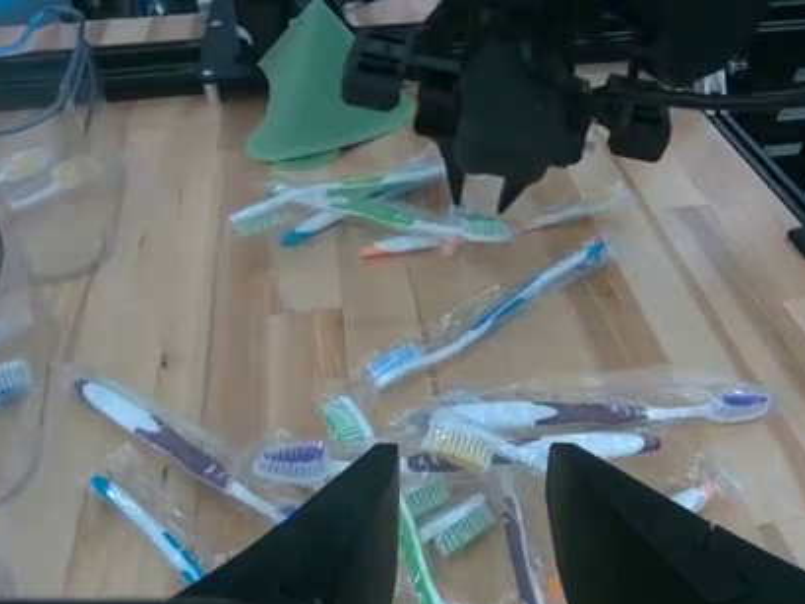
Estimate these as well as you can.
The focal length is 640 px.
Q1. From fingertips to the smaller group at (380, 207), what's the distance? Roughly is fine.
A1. 36 cm

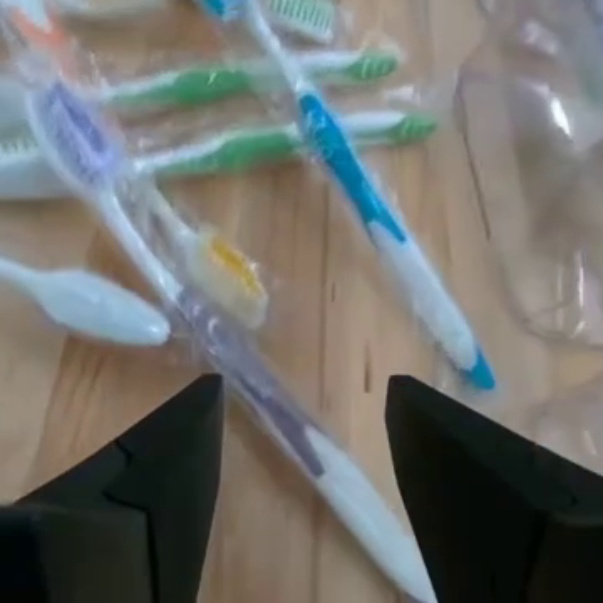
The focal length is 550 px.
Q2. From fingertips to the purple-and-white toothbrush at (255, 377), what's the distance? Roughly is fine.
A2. 5 cm

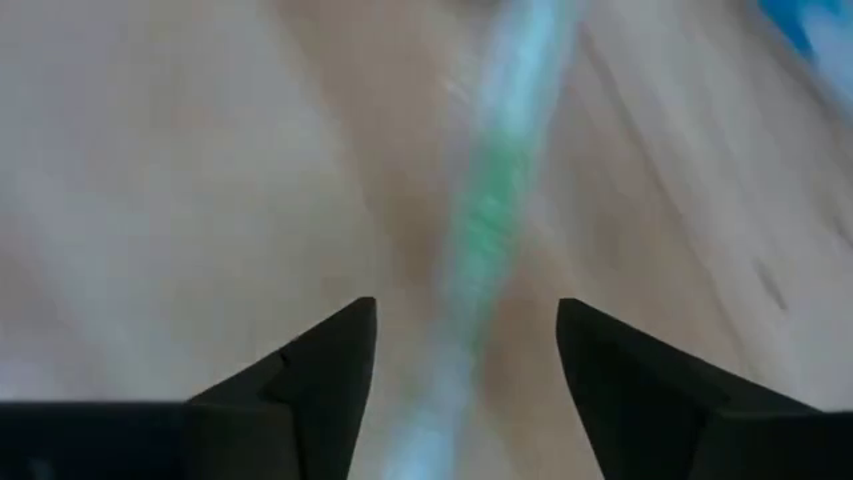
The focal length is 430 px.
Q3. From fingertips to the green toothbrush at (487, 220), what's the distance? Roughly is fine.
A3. 3 cm

